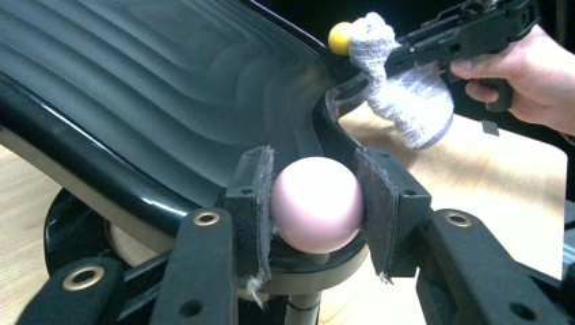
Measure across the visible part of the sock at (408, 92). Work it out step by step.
Actual size ≈ 13.3 cm
Edges: (352, 34), (446, 131)
Size in the image = √((446 − 352)² + (131 − 34)²) = 135 px
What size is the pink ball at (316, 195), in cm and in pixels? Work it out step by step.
Actual size ≈ 3.1 cm
Edges: (316, 157), (316, 253)
Size in the image = 253 − 157 = 96 px
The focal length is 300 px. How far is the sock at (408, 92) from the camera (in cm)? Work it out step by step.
Distance from the camera = focal length × actual size / size in the image = 300 × 13.3 / 135 = 29.6 cm
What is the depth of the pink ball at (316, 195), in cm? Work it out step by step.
Distance from the camera = focal length × actual size / size in the image = 300 × 3.1 / 96 = 9.7 cm
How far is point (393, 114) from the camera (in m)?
0.29
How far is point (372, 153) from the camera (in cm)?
9.7
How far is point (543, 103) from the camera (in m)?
0.27
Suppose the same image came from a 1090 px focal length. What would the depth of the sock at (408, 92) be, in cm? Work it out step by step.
Distance from the camera = focal length × actual size / size in the image = 1090 × 13.3 / 135 = 107.4 cm
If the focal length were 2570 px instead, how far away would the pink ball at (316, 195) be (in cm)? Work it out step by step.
Distance from the camera = focal length × actual size / size in the image = 2570 × 3.1 / 96 = 83.0 cm
